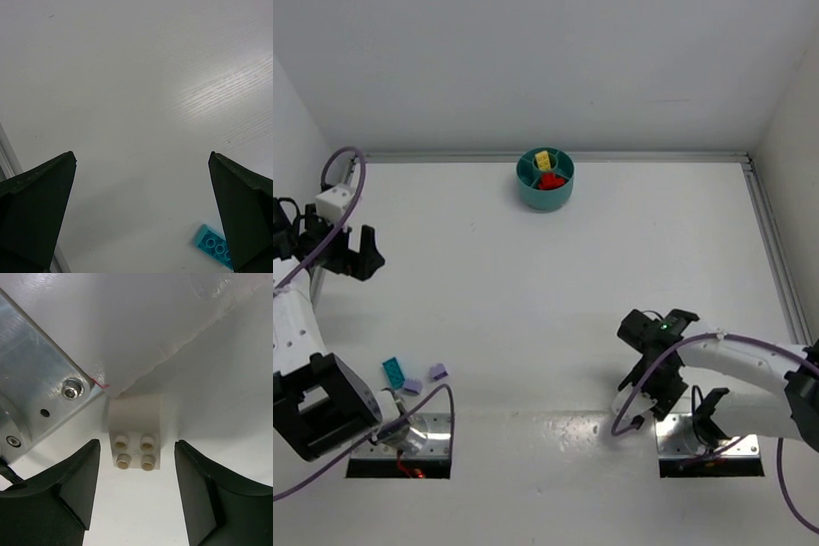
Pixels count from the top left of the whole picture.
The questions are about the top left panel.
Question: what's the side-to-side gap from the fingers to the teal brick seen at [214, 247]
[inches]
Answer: For the fingers to line up with the teal brick seen at [214, 247], the hand should shift 3.8 in right.

